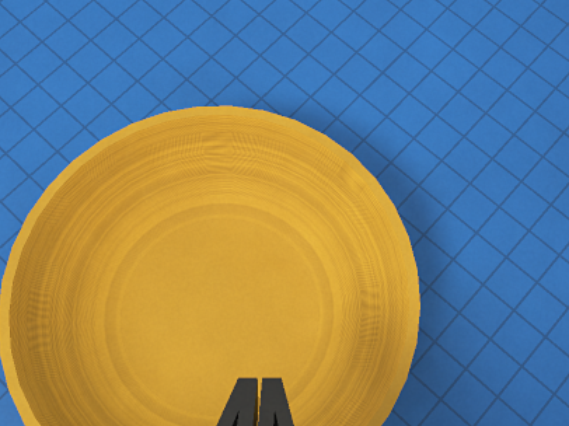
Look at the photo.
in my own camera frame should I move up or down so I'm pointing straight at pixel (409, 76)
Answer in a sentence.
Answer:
The gripper, to aim squarely at pixel (409, 76), must move in the image up.
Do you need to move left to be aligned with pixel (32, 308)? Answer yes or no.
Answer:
Yes.
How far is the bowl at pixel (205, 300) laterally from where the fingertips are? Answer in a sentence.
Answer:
The sideways correction needed to align the end effector with the bowl is 2.2 cm left.
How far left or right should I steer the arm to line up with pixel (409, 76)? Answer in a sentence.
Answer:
The arm's lateral step to align the jaws with pixel (409, 76) is 4.6 cm right.
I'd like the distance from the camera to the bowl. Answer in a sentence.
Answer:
In camera coordinates, the bowl has a depth of 23.3 cm.
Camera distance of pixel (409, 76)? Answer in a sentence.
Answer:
Measured from the camera, pixel (409, 76) is 26.7 cm away.
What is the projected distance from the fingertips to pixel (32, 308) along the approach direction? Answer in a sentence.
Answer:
To be level with pixel (32, 308), the gripper must still advance 5.4 cm.
